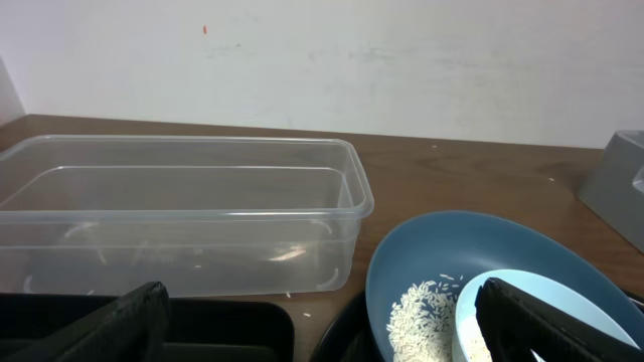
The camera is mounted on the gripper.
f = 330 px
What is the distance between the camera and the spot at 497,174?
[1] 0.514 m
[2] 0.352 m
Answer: 1
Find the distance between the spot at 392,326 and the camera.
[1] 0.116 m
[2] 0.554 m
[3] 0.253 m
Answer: 3
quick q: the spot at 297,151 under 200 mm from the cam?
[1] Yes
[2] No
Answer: 2
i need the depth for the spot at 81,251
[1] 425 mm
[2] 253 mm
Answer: 2
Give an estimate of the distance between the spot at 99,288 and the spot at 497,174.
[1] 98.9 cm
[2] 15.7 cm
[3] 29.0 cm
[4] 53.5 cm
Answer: 4
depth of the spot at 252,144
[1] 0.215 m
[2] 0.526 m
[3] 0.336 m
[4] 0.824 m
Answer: 3
